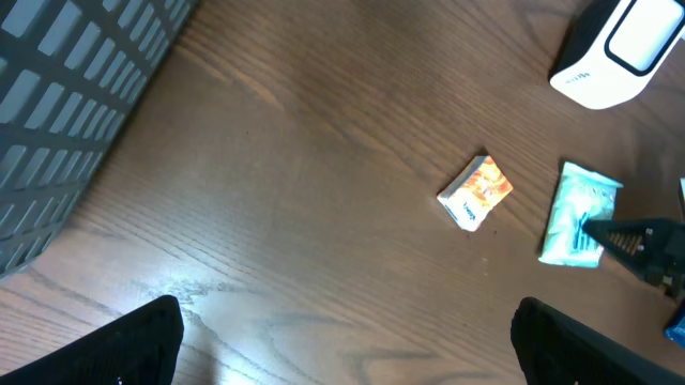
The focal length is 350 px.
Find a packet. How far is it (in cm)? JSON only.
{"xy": [585, 191], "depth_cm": 44.3}
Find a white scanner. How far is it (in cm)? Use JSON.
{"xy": [624, 33], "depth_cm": 37.4}
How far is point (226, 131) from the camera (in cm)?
35.2
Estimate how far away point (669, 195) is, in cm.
49.3
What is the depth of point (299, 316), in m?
0.37
